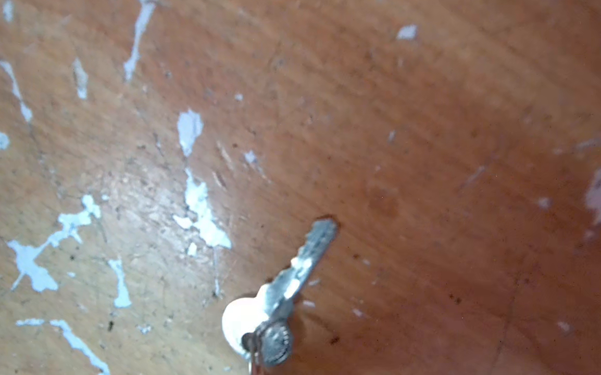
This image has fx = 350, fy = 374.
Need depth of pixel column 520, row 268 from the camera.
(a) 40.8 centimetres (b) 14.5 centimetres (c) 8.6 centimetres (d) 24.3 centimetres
(c) 8.6 centimetres

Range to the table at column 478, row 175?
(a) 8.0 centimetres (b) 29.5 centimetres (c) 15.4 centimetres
(a) 8.0 centimetres

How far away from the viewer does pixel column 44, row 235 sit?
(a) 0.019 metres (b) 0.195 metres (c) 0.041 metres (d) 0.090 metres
(d) 0.090 metres

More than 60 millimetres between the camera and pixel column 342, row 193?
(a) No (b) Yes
(b) Yes

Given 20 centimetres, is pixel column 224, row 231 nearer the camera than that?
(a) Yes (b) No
(a) Yes

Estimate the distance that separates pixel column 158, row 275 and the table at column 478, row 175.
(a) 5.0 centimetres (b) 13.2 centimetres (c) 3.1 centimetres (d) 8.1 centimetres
(d) 8.1 centimetres

